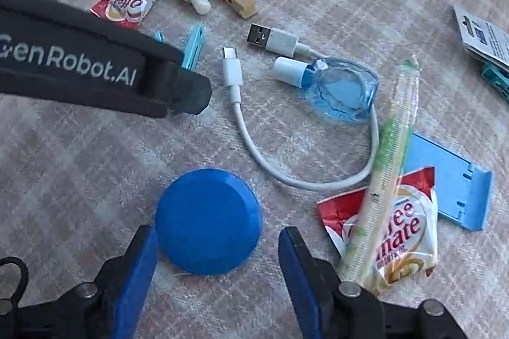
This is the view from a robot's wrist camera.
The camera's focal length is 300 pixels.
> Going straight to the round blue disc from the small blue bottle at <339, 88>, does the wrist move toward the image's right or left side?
left
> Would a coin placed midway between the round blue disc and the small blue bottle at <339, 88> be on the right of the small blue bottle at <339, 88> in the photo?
no
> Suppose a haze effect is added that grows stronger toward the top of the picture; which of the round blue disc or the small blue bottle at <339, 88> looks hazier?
the small blue bottle
